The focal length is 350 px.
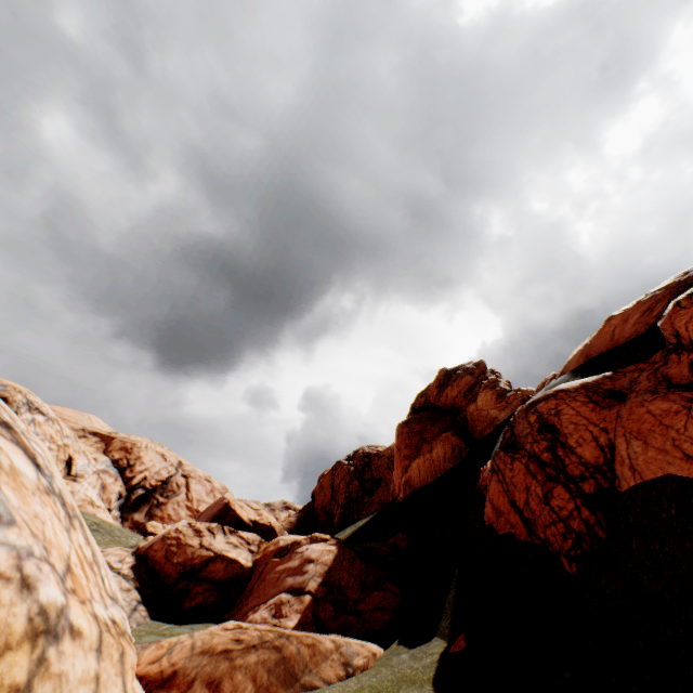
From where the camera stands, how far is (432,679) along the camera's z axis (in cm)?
844

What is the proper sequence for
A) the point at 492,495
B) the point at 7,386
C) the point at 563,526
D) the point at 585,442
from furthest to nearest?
1. the point at 7,386
2. the point at 492,495
3. the point at 585,442
4. the point at 563,526

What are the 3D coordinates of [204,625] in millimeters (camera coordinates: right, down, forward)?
(-6418, 12567, 15617)

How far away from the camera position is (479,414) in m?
23.7

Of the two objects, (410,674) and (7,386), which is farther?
(7,386)

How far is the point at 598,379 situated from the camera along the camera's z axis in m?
10.6

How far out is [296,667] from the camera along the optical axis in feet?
29.9

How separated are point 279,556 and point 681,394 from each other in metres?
18.6

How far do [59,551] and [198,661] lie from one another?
765 cm

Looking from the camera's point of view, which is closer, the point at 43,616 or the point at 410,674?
the point at 43,616

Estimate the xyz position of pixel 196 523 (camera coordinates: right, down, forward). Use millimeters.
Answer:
(-8913, 10522, 20594)

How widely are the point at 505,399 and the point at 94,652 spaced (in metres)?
22.5

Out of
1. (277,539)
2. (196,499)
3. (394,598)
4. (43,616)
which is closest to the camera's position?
(43,616)

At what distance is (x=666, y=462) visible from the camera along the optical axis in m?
7.63

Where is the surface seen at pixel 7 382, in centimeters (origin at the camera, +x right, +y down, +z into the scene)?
(-3839, 410, 3919)

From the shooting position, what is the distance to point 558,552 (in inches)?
349

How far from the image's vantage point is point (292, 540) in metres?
19.8

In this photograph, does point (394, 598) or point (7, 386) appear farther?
point (7, 386)

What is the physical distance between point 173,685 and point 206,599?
34.6ft

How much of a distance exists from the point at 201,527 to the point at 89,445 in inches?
1889

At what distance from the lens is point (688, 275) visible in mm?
12172

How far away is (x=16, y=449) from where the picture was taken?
3898 mm

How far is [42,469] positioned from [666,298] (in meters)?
16.8
